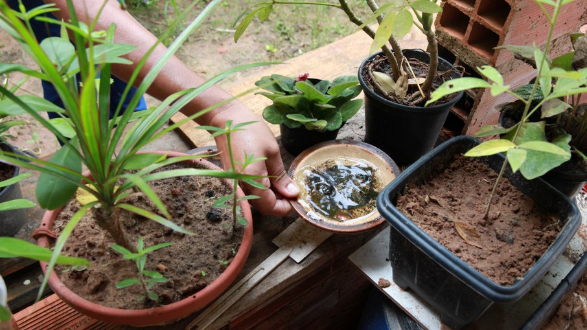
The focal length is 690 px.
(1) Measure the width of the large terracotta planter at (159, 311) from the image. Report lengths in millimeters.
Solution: 282mm.
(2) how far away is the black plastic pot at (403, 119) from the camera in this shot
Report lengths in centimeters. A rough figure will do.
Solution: 125cm.
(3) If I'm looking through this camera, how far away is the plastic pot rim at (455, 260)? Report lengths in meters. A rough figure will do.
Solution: 0.97m.
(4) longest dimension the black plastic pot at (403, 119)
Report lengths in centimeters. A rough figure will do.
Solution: 21cm.
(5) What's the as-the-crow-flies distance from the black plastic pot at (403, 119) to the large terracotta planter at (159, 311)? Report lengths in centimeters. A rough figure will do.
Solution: 55cm.
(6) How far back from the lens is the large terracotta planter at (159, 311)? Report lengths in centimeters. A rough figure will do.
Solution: 102cm.
